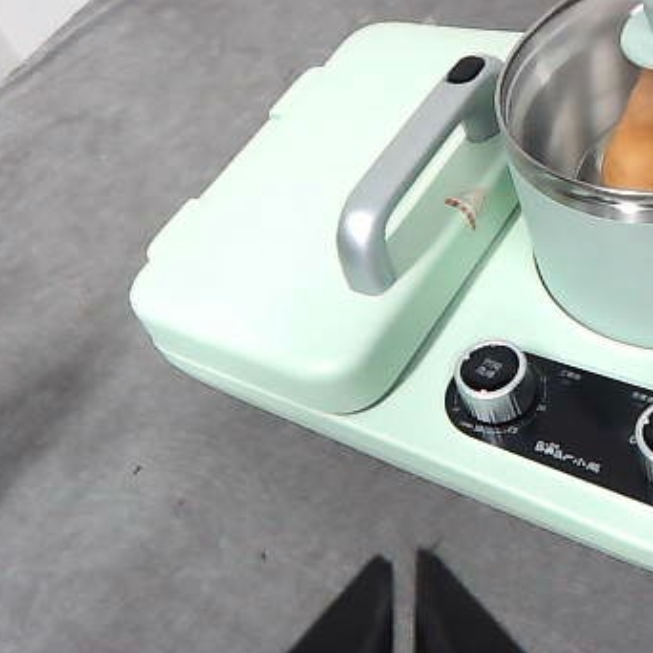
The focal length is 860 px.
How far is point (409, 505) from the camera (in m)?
0.44
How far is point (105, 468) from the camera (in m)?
0.52
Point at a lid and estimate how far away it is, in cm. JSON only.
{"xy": [241, 294], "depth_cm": 44.5}
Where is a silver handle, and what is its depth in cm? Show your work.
Position in the image: (463, 98)
Endpoints: (346, 275), (495, 58)
Apparent size = sqrt((495 - 346)^2 + (275 - 58)^2) = 263 px
Actual size ≈ 13.6 cm
Depth = focal length * actual size / apparent size = 860 * 13.6 / 263 = 44.5 cm
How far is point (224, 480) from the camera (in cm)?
49.0
